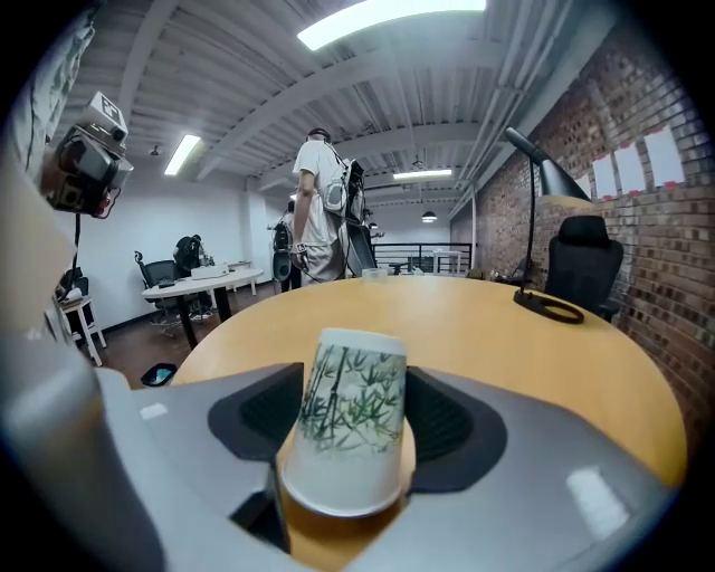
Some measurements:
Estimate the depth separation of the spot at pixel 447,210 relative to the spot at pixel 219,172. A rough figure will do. 1.6 metres
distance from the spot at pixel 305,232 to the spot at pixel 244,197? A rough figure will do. 4.0 metres
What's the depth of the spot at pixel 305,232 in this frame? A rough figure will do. 1.0 metres
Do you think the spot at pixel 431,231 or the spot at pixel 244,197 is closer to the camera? the spot at pixel 244,197
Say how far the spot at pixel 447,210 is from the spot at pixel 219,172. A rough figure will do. 5.9 metres
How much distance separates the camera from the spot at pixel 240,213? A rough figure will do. 3.5 metres
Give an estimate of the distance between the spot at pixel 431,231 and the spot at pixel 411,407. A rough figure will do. 5.3 metres
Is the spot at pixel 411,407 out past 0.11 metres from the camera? no
